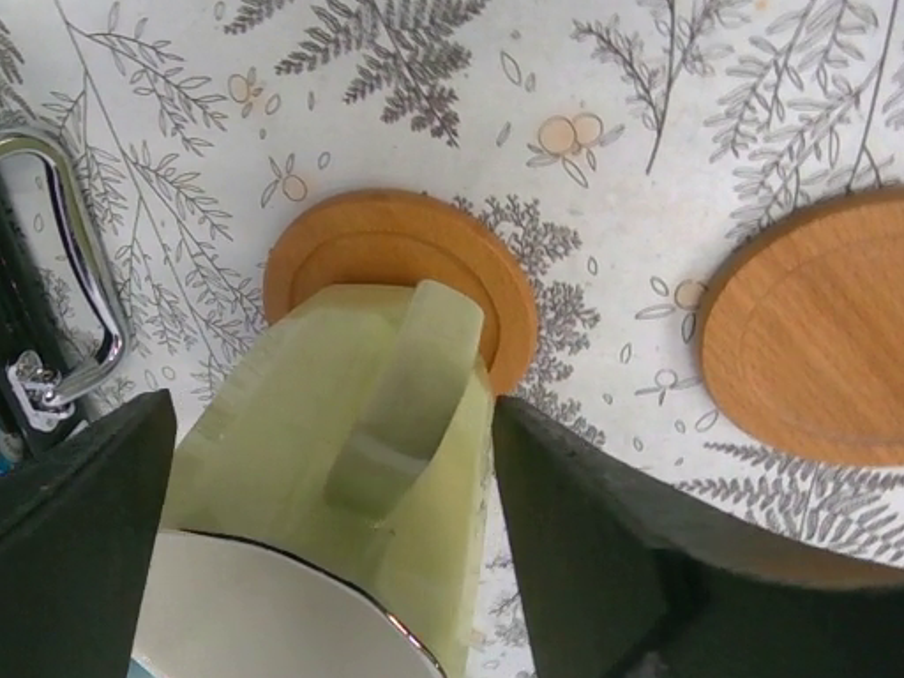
If we only count the gripper's forward direction, how far is the tan coaster at pixel (892, 323) from the fingertips? Measure in millimetres.
=> 43 mm
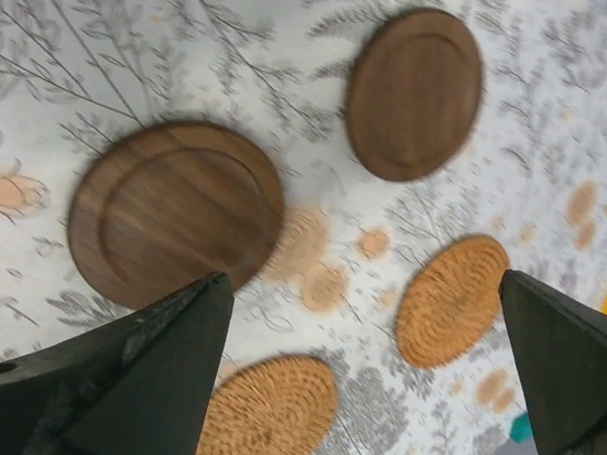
If we only count the gripper's forward direction, how far is the tan coaster at pixel (450, 309) from the fingertips? Measure in millimetres.
=> 88 mm
